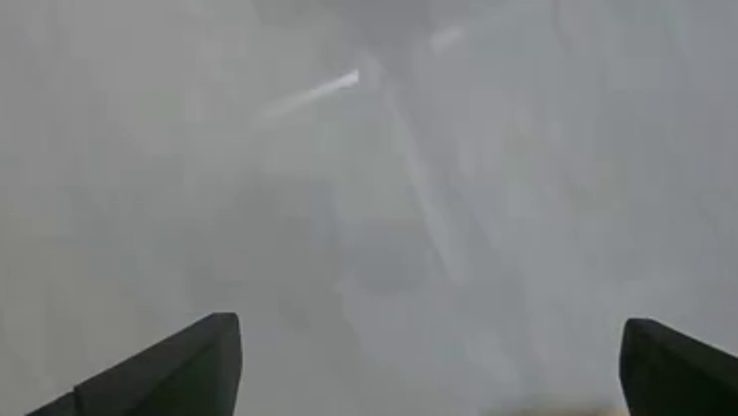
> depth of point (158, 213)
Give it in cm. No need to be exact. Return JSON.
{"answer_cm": 26}
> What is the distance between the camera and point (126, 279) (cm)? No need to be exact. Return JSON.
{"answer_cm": 26}
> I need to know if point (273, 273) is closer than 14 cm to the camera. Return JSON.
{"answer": false}
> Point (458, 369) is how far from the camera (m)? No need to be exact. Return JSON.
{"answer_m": 0.28}
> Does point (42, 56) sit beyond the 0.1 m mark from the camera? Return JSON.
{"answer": true}
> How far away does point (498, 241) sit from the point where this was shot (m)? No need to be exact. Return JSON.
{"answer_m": 0.29}
